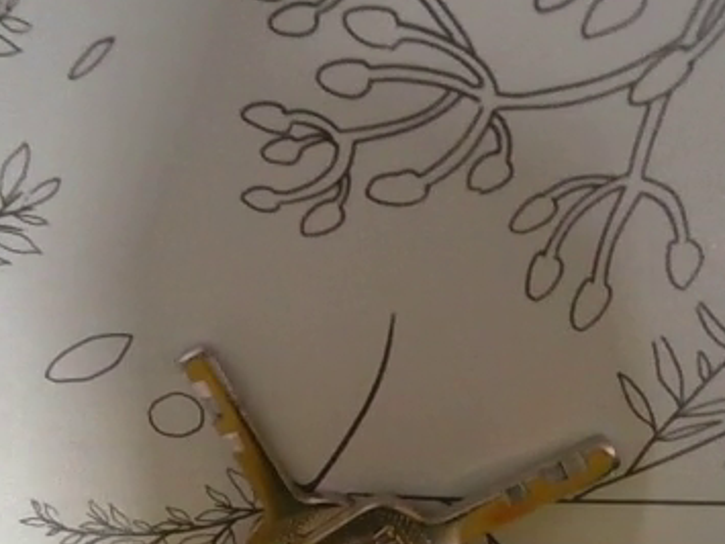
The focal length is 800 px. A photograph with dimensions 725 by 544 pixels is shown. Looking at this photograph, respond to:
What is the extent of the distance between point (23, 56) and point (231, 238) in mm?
26

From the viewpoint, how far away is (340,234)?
0.256ft

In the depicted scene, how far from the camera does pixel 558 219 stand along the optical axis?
0.249 ft

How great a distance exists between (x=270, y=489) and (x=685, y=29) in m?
0.062

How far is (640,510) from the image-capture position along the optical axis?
3.40 inches

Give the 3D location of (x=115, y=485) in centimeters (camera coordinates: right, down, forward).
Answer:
(-2.9, 2.5, 9.1)

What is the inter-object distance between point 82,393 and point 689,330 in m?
0.064

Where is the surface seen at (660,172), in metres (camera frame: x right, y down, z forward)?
(0.027, -0.009, 0.074)

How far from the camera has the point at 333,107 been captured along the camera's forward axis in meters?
0.074

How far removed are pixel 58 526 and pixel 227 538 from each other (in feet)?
0.069

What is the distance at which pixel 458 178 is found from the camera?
75mm

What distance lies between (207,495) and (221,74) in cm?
4.7

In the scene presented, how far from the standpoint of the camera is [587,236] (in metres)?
0.076

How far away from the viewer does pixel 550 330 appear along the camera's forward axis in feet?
0.262

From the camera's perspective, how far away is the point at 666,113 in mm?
72

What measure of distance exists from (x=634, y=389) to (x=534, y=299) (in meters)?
0.014

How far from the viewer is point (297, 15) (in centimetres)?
7.1

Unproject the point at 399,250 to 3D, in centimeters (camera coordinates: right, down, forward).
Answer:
(0.4, -0.2, 7.8)
